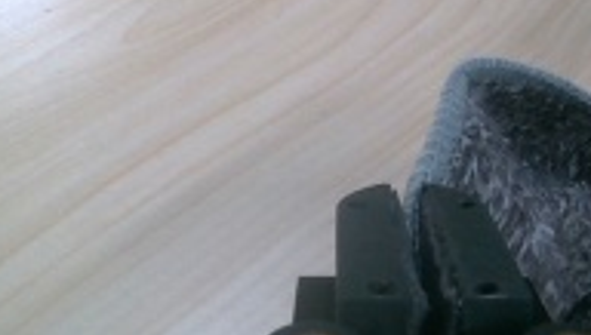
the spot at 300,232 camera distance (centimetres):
22.6
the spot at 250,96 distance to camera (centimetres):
25.8
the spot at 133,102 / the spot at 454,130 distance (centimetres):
13.9
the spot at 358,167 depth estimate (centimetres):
24.5
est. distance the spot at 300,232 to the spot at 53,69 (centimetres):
11.1
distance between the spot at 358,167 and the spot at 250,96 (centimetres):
5.0
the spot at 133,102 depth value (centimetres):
24.9
